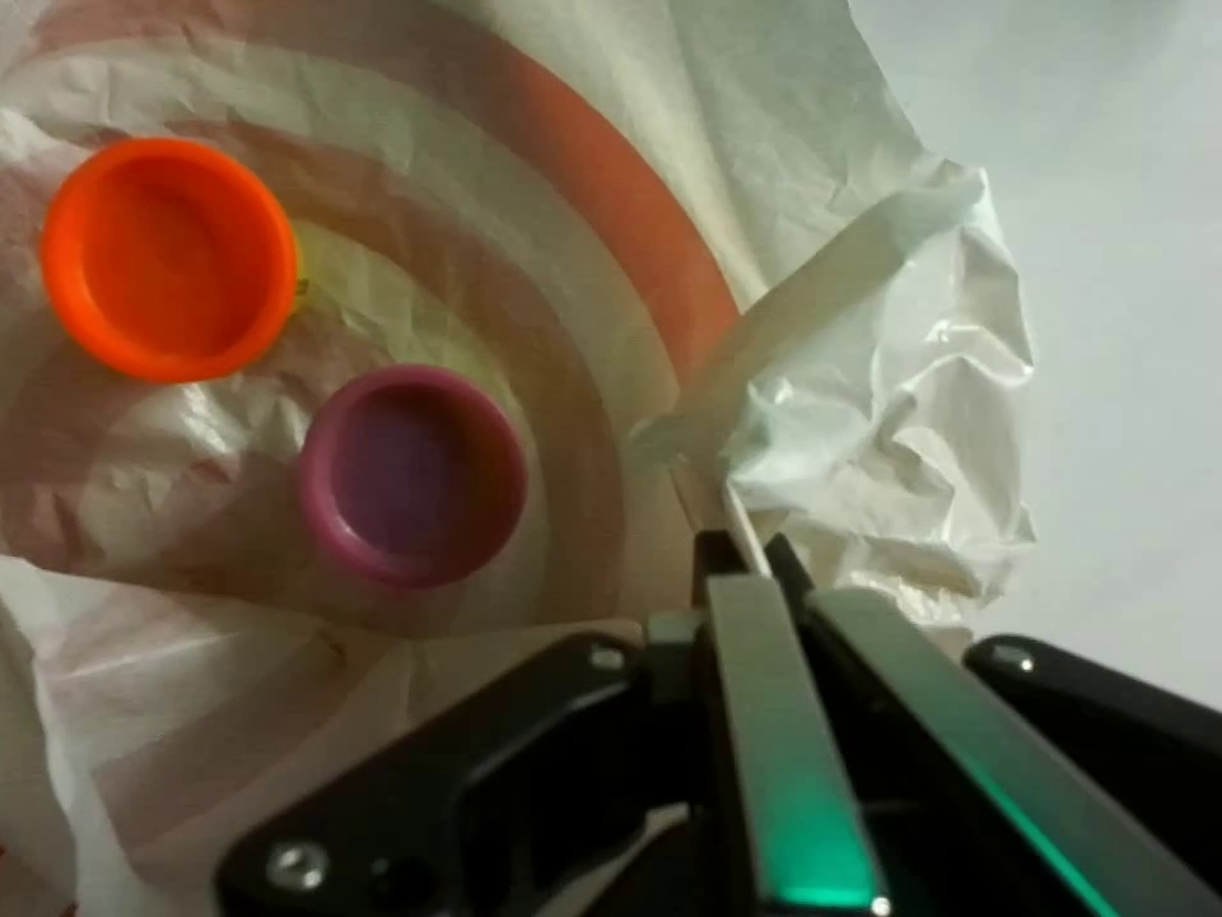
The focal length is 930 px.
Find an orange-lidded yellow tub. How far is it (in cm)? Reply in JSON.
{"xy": [169, 263], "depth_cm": 20.3}
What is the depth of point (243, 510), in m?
0.261
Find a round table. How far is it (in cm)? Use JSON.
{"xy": [1208, 420], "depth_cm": 27.7}
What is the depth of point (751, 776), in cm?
8.9
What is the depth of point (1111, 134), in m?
0.263
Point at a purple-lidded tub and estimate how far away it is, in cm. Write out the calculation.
Pixel: (413, 478)
Edges: (321, 409), (504, 547)
Apparent size = √((504 - 321)² + (547 - 409)²) = 229 px
Real size ≈ 5.3 cm
Depth = focal length × real size / apparent size = 930 × 5.3 / 229 = 21.5 cm
